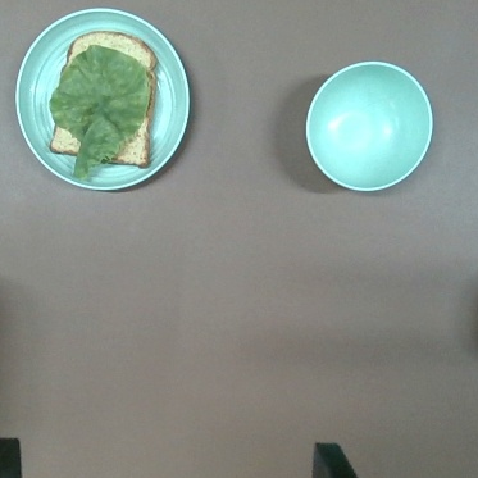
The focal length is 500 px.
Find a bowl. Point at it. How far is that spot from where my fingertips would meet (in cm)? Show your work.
Where the fingertips would meet: at (167, 470), depth ≈ 16.4 cm
Bowl: at (369, 122), depth ≈ 57.2 cm
Forward = object depth - fingertip depth = 57.2 - 16.4 = 40.8 cm
Right of the fingertips ≈ 20.8 cm
Down from the fingertips ≈ -24.7 cm
Straight-line distance = sqrt(forward^2 + right^2 + down^2) = sqrt(40.8^2 + 20.8^2 + (-24.7)^2) = 52.0 cm
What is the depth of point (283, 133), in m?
0.588
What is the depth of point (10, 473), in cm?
14.5
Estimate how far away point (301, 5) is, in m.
0.564
